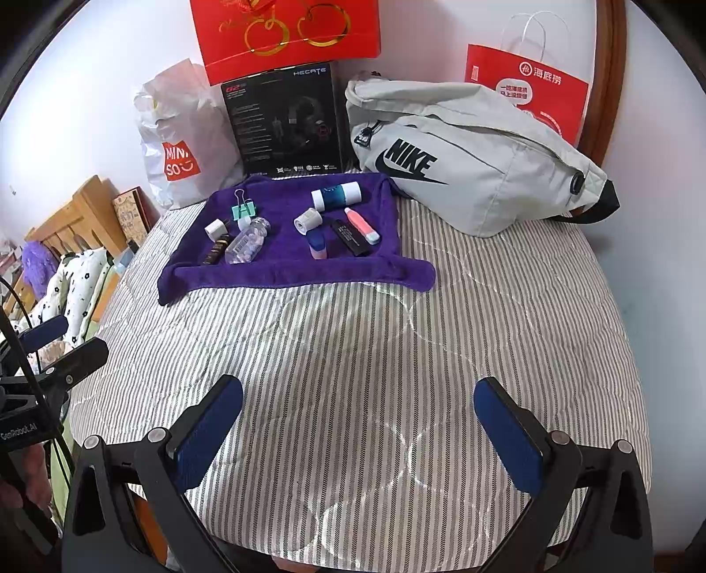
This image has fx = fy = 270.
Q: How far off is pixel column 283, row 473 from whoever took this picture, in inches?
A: Around 8.3 inches
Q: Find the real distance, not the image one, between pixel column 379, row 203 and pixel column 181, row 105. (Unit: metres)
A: Around 0.404 metres
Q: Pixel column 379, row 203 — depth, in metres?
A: Around 0.399 metres
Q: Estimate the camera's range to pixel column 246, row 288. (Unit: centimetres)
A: Around 34.6 centimetres
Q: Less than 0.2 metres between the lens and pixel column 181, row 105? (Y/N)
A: N
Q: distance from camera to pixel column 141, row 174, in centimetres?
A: Around 57.5 centimetres
